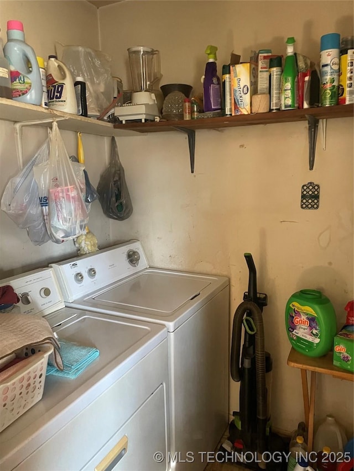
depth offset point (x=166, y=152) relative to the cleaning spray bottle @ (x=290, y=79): 0.47m
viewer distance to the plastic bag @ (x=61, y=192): 1.87m
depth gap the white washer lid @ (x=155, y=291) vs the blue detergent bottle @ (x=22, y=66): 0.33m
